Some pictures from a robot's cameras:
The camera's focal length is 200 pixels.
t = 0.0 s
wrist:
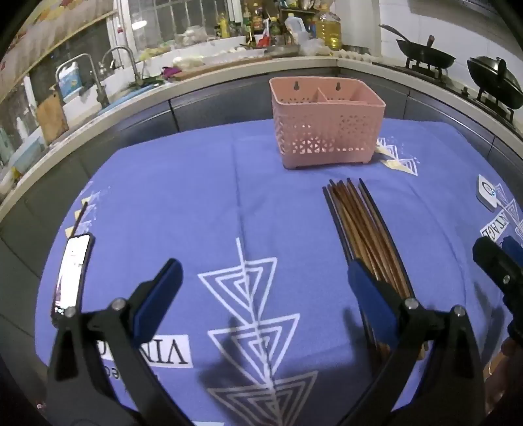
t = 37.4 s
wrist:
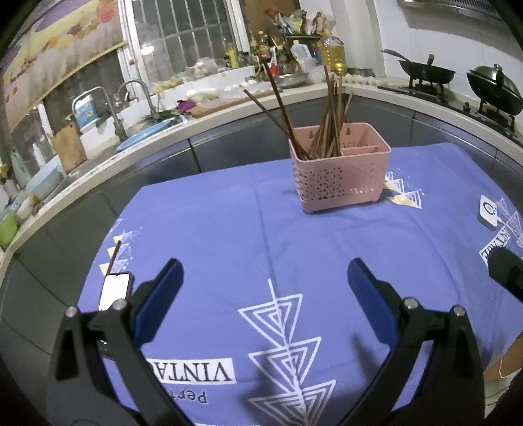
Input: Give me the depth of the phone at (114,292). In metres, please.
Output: 0.259m
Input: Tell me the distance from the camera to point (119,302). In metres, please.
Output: 0.062m
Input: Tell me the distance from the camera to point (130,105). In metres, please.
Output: 0.856m
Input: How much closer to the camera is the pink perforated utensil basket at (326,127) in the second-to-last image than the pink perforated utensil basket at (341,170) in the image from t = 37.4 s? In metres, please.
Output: 0.038m
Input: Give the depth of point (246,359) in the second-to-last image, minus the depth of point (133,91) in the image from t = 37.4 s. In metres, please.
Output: -0.712m
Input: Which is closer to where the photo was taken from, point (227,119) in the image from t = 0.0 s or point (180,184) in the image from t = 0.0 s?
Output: point (180,184) in the image from t = 0.0 s
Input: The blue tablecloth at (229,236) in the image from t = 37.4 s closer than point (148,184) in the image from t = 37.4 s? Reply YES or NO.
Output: YES
